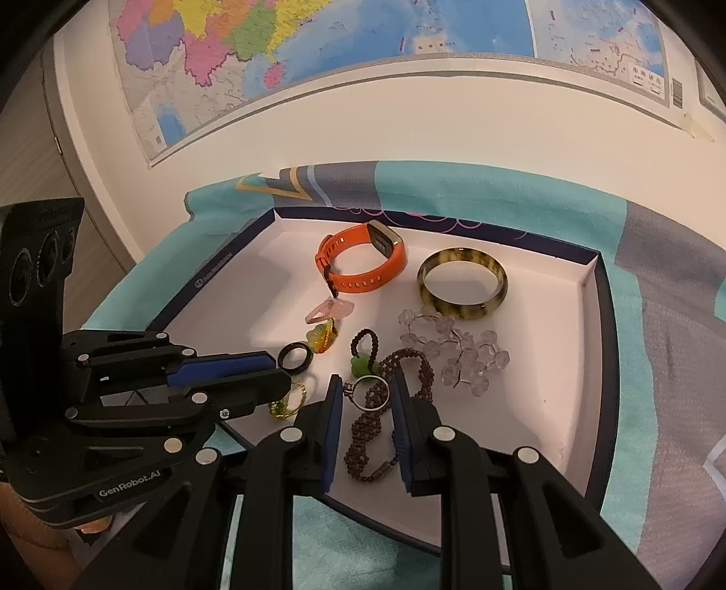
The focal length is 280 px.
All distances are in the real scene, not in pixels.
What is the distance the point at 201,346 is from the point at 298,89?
290 mm

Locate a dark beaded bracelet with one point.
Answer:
(367,430)

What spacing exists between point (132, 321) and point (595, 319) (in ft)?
1.448

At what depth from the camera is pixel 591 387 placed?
106 millimetres

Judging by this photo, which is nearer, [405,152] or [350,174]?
[405,152]

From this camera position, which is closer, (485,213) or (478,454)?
(478,454)

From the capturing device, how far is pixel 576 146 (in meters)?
0.156

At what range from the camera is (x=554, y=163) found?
0.180 metres

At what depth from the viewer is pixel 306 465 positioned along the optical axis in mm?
71

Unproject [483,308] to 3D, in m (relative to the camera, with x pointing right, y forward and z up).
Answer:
(0.070, 0.155, 0.003)

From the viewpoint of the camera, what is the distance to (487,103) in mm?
174

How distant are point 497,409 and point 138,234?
1.369 m

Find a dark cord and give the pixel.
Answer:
[364, 358]

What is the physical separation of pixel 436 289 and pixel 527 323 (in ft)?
0.213

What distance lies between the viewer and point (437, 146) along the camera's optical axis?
0.753 ft

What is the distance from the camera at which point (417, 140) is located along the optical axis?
23.4cm

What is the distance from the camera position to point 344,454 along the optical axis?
0.407 ft

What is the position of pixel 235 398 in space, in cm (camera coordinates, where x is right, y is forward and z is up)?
(-5.7, 11.0, -3.7)

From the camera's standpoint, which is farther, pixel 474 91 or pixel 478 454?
pixel 474 91
